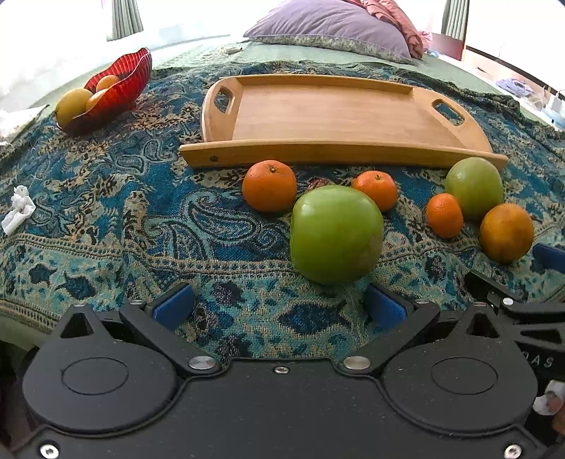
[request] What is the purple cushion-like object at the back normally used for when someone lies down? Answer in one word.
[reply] Sleeping
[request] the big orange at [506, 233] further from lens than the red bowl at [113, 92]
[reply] no
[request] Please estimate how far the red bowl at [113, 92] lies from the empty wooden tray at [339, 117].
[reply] about 33.2 centimeters
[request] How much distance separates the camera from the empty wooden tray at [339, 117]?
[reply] about 30.7 centimeters
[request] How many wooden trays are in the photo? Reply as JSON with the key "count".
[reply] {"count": 1}
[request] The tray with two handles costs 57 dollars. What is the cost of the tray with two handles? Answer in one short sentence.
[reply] It costs 57 dollars.
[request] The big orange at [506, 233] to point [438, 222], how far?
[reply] about 5.7 centimeters
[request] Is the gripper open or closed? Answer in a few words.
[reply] The gripper is open.
